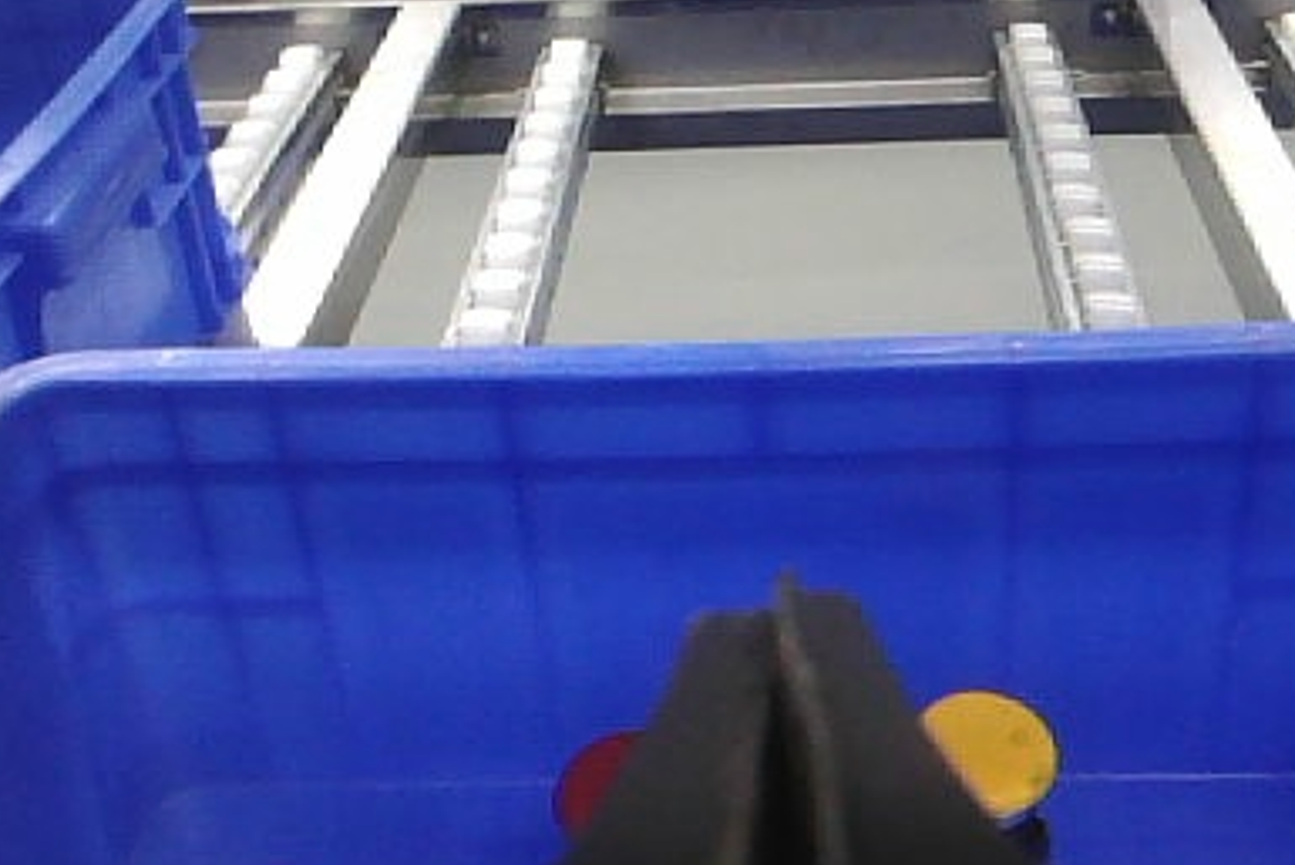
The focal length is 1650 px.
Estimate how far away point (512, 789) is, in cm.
52.6
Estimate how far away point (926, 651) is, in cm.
49.4
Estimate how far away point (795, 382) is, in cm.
44.7
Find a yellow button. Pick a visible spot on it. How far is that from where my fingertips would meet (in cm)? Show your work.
Where the fingertips would meet: pixel (785, 729), depth: about 11.7 cm
Yellow button: pixel (997, 742), depth: about 43.5 cm
Ahead = object depth - fingertip depth = 43.5 - 11.7 = 31.8 cm
Right of the fingertips: about 6.4 cm
Down from the fingertips: about 9.0 cm
Total distance = sqrt(ahead^2 + right^2 + down^2) = sqrt(31.8^2 + 6.4^2 + 9.0^2) = 33.7 cm
